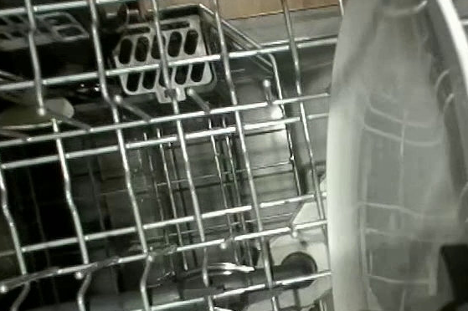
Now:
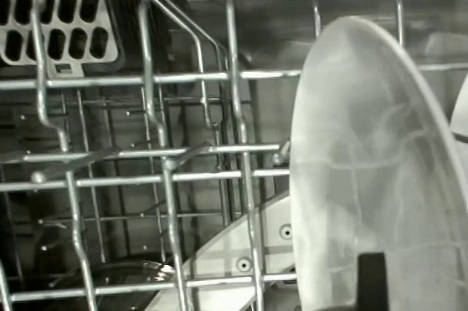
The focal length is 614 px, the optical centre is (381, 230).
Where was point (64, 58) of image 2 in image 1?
[171, 85]
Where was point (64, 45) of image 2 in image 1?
[171, 75]
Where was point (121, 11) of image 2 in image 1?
[212, 45]
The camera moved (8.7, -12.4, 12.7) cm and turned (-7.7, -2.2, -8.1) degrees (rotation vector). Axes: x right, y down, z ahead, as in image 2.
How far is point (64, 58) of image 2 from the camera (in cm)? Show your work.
In image 1: (171, 85)
Lens distortion: small
Corrected for the turn = (171, 85) rotated by (7.7, 2.2, 8.1) degrees = (217, -31)
Parallax in x = 217 - 64 = 153 px
Pixels from centre = 217 - 381 = -164 px
Depth = (focal length × move right - pixels from centre × move ahead) / parallax = (614 × 8.7 - (-164) × 12.7) / 153 = (5341.8 - (-2082.8)) / 153 = 7424.6 / 153 = 48.5 cm
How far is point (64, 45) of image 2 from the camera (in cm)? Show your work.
In image 1: (171, 75)
Lens distortion: small
Corrected for the turn = (171, 75) rotated by (7.7, 2.2, 8.1) degrees = (218, -42)
Parallax in x = 218 - 64 = 154 px
Pixels from centre = 218 - 381 = -163 px
Depth = (focal length × move right - pixels from centre × move ahead) / parallax = (614 × 8.7 - (-163) × 12.7) / 154 = (5341.8 - (-2070.1)) / 154 = 7411.9 / 154 = 48.1 cm
